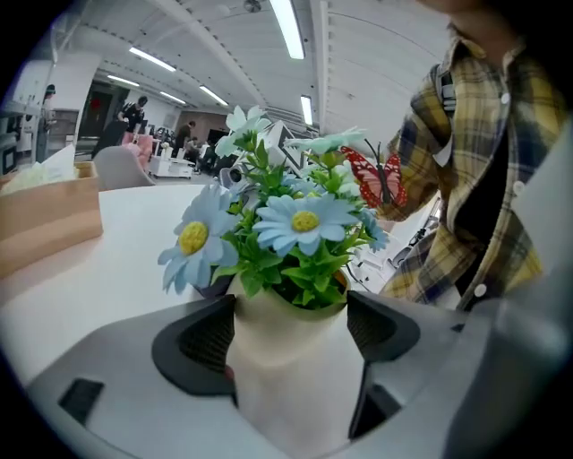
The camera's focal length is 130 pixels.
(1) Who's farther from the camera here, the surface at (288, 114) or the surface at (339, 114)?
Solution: the surface at (288, 114)
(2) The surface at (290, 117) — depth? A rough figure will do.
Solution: approx. 3.5 metres
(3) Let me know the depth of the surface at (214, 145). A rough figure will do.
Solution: approx. 3.9 metres
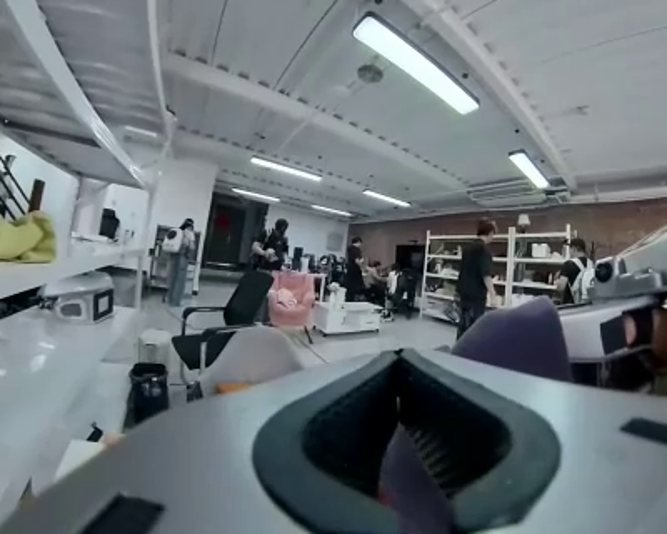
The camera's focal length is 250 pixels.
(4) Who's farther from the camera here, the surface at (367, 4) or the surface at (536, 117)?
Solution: the surface at (536, 117)
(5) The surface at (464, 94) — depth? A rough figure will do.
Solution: approx. 1.5 metres
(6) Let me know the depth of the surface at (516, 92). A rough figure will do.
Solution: approx. 1.5 metres
